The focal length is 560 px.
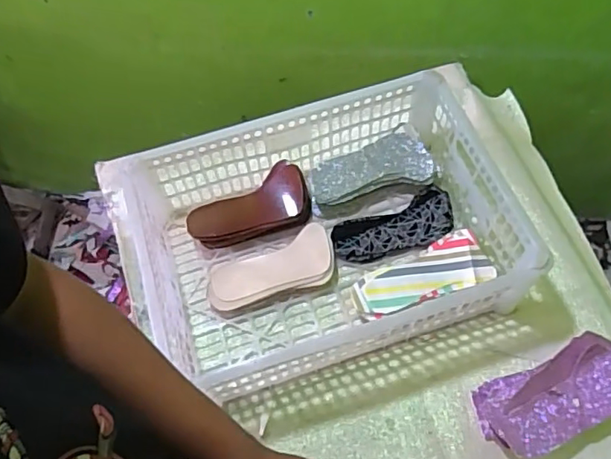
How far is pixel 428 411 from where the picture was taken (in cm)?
67.5

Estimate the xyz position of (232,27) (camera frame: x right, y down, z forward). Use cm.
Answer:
(-14.7, -40.7, 112.1)

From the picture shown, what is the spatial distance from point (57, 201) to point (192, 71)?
67.7 centimetres

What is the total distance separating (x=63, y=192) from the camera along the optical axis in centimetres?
160.9

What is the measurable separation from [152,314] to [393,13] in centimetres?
71.1

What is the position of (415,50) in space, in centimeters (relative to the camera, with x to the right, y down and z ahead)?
(21.4, -34.8, 108.8)

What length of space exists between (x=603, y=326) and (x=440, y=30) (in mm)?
594

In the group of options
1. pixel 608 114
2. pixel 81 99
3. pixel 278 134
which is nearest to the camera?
pixel 278 134

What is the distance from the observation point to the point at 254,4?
106.5 cm

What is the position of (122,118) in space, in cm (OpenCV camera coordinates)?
(-44.7, -27.0, 135.9)

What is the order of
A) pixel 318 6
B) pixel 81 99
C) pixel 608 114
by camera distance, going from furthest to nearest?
pixel 81 99 > pixel 608 114 > pixel 318 6

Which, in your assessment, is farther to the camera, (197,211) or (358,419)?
(197,211)

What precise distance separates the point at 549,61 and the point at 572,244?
458 mm

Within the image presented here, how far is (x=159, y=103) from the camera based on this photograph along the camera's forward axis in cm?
130.4

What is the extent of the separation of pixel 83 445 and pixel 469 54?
984mm

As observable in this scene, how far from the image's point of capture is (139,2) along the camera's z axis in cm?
110.2

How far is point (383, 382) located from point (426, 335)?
0.264 ft

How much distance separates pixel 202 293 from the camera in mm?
765

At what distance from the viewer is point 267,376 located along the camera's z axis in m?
0.670

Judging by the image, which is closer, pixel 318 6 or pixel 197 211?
pixel 197 211

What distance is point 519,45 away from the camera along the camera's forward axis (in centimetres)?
103.9

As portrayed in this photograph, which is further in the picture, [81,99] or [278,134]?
[81,99]

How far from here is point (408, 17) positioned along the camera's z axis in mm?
1012
